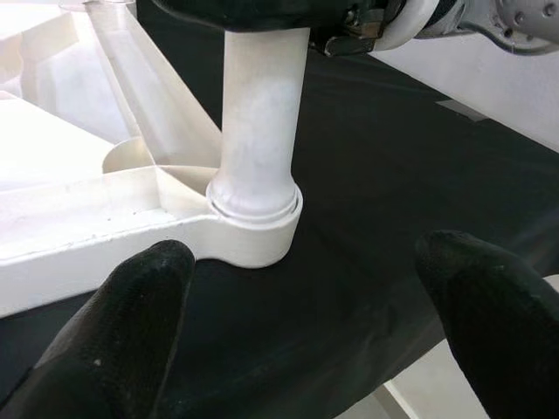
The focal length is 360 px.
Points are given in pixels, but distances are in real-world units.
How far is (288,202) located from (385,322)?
96 millimetres

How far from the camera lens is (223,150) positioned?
192 mm

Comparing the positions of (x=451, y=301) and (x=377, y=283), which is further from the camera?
(x=377, y=283)

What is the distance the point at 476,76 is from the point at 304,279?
16.09 inches

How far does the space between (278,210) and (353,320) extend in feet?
0.257

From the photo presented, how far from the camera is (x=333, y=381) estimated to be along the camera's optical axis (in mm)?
210

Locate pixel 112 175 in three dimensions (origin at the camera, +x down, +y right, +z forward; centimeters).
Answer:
(-1.9, -8.8, 18.5)

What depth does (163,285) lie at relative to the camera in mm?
80

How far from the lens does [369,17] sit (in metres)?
0.148

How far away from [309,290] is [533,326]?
159 mm

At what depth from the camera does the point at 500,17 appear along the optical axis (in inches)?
7.11

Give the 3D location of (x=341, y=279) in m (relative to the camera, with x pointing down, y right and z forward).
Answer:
(0.042, 0.036, 0.225)

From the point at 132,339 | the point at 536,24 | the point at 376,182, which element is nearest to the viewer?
the point at 132,339

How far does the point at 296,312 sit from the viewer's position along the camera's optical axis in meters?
0.206

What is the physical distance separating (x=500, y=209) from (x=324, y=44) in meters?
0.251

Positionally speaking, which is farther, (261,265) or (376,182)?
(376,182)

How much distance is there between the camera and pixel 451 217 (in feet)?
0.974

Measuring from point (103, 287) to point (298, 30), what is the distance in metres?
0.120

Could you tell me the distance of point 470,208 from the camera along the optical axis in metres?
0.313

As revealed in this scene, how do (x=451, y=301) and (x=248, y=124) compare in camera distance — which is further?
(x=248, y=124)

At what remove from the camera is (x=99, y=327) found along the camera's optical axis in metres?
0.062

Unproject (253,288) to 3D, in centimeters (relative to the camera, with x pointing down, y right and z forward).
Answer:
(4.5, -1.7, 21.2)

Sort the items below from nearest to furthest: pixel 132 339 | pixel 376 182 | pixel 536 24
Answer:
1. pixel 132 339
2. pixel 536 24
3. pixel 376 182
